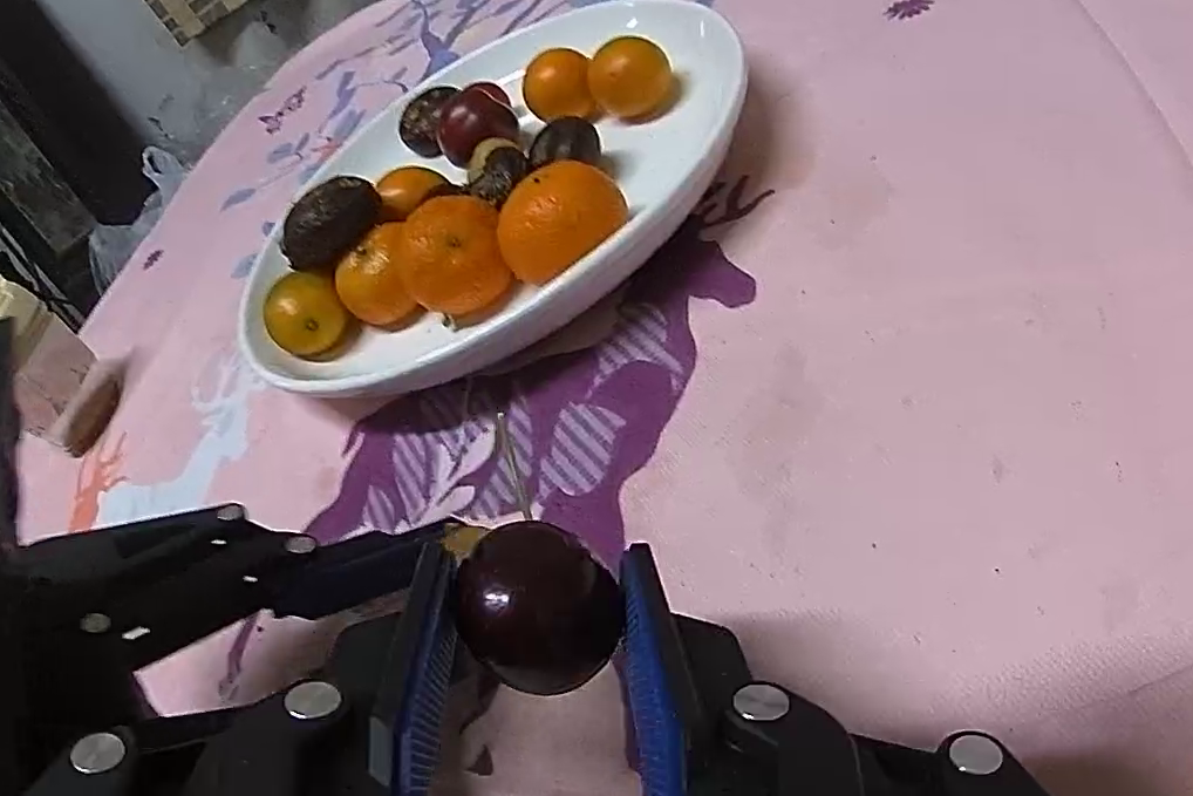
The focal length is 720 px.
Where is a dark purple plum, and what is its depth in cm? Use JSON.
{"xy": [538, 609], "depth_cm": 10.9}
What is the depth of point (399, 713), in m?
0.076
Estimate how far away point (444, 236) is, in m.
0.247
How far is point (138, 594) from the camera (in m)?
0.158
